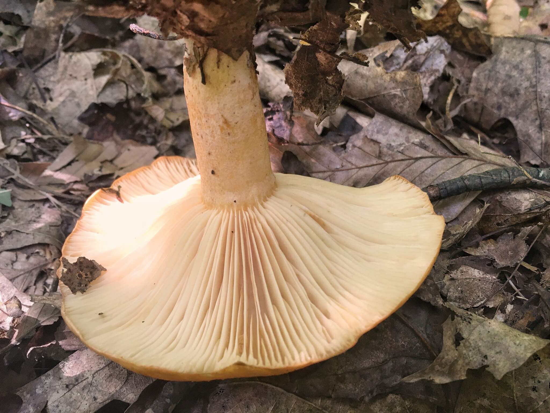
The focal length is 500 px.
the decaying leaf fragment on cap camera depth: 0.142 m
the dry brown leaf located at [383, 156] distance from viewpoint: 0.190 m
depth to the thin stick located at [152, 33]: 0.138 m
